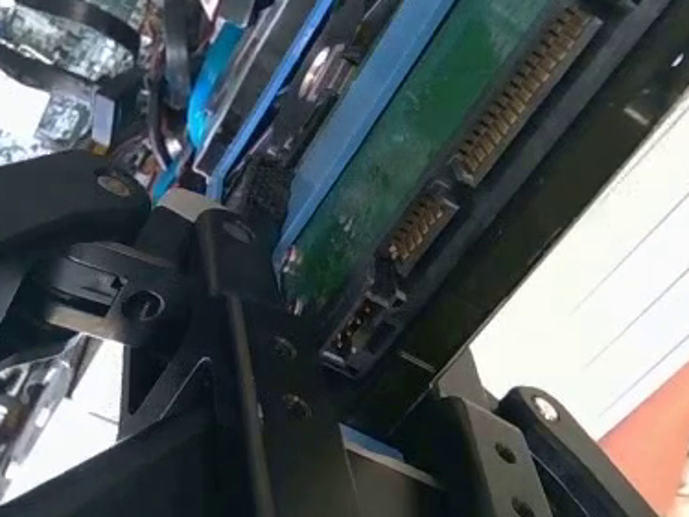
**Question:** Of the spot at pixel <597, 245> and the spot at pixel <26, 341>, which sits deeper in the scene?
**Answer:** The spot at pixel <597, 245>.

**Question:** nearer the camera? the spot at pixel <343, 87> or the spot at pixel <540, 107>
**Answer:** The spot at pixel <540, 107>.

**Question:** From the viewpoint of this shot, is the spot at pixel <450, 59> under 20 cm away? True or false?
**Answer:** True.

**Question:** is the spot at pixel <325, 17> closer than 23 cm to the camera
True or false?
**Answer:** True.

